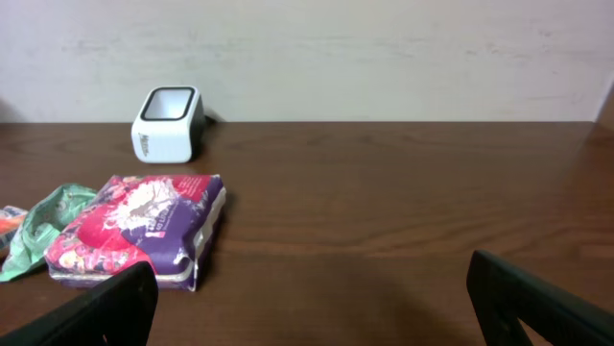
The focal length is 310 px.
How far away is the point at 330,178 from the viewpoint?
1.447 feet

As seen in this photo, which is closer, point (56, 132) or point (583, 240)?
point (583, 240)

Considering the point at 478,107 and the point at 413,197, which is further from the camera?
the point at 478,107

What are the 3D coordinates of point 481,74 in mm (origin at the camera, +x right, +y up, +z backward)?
(317, 174, -553)

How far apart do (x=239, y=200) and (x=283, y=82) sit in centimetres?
25.9

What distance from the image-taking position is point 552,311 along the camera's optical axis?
0.06 metres

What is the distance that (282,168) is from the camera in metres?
0.46

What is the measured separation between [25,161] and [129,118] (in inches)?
6.91

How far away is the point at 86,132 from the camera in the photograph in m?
0.57

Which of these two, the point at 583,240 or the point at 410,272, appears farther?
the point at 583,240

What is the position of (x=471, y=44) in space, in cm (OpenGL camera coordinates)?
(28.5, 21.6, -52.6)

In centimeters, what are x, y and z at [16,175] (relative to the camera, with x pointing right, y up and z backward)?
(-42.2, -0.5, -45.3)

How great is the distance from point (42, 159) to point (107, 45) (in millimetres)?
215

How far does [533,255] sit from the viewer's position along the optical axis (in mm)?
316

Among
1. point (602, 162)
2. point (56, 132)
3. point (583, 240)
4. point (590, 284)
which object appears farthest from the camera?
point (56, 132)

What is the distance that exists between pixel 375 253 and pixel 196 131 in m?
0.33

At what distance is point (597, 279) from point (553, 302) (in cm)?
32.6

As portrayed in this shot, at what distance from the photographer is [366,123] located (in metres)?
0.60

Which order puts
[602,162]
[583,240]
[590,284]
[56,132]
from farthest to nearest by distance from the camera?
[56,132] → [602,162] → [583,240] → [590,284]

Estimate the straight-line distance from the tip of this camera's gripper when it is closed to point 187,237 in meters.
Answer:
0.20

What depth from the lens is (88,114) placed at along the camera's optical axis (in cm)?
59.7

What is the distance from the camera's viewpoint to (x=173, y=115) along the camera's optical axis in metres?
0.47

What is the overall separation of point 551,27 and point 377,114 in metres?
0.31

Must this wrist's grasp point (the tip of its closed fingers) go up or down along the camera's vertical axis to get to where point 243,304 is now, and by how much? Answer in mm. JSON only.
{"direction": "down", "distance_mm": 81}

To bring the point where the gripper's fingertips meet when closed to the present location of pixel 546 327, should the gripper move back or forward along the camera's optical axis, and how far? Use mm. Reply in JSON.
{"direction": "back", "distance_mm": 29}

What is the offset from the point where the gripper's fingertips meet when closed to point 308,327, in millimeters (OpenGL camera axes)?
(4, -92, -159)

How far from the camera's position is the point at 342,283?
291 millimetres
